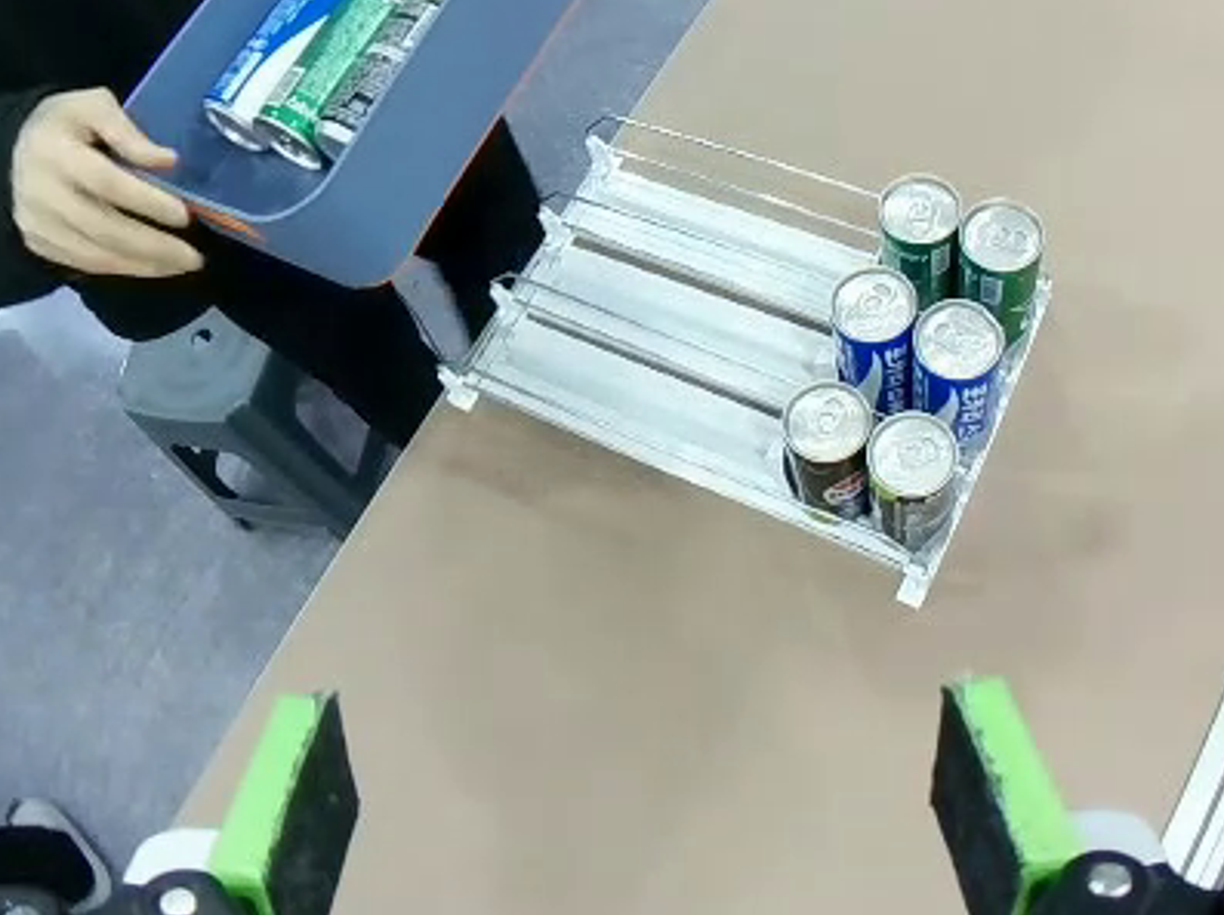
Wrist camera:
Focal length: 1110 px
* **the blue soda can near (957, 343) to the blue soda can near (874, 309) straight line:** 5cm.
